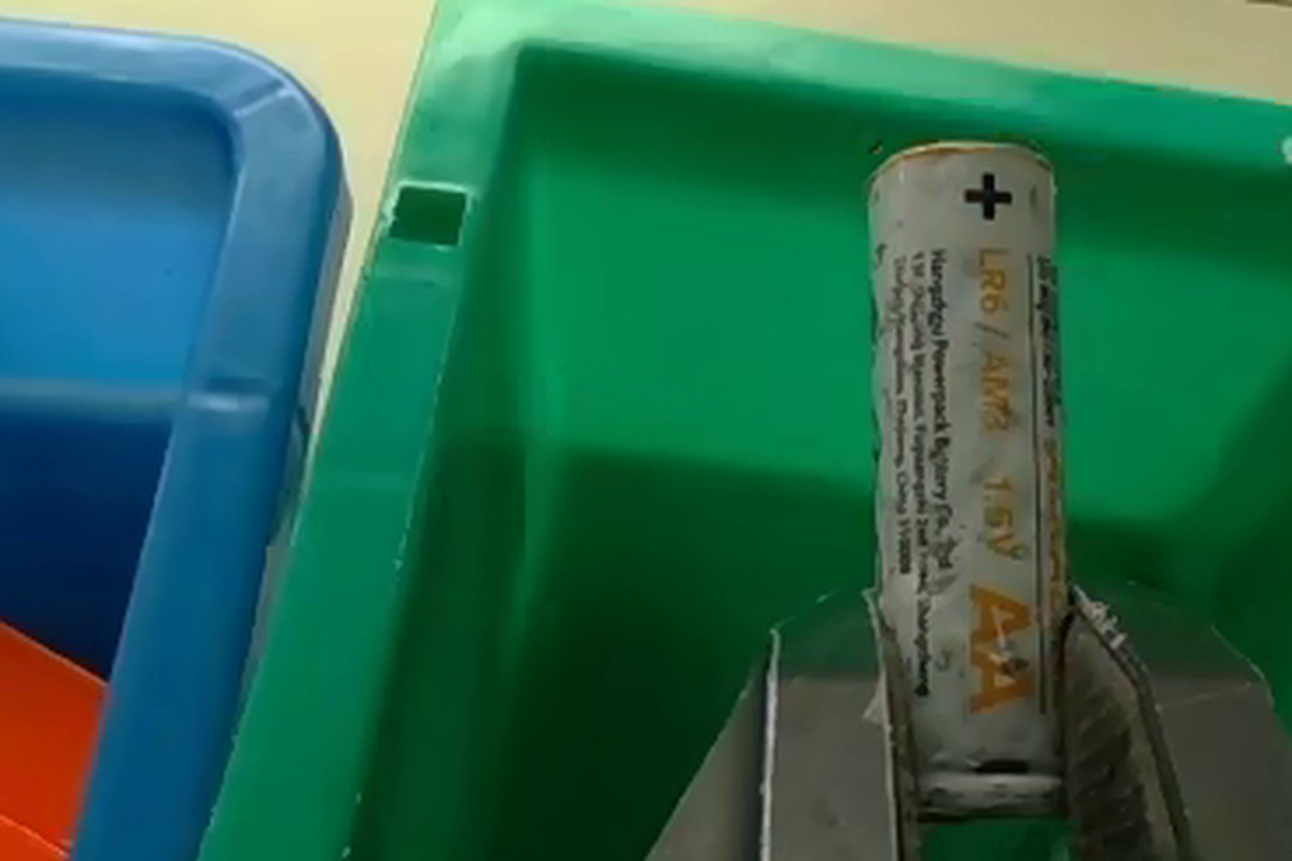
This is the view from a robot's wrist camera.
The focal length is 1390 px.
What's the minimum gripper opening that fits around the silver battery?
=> 1.3 cm.
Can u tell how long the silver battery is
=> 4.8 cm.
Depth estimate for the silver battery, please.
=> 9.4 cm.
